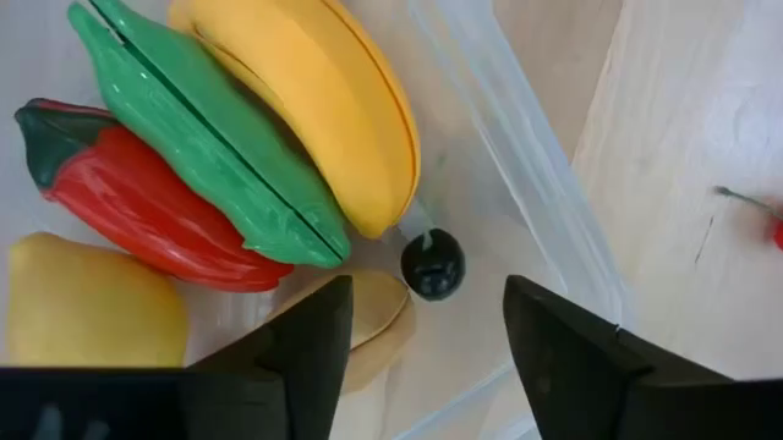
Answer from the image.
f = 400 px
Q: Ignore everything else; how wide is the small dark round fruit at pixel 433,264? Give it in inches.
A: 0.9 in.
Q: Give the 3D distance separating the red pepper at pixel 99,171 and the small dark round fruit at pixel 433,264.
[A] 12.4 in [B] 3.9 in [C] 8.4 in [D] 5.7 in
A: [B] 3.9 in
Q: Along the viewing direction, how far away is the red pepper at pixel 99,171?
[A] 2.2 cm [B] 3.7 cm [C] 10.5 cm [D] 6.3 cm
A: [C] 10.5 cm
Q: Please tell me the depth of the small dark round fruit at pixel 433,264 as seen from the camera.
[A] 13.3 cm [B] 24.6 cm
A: [A] 13.3 cm
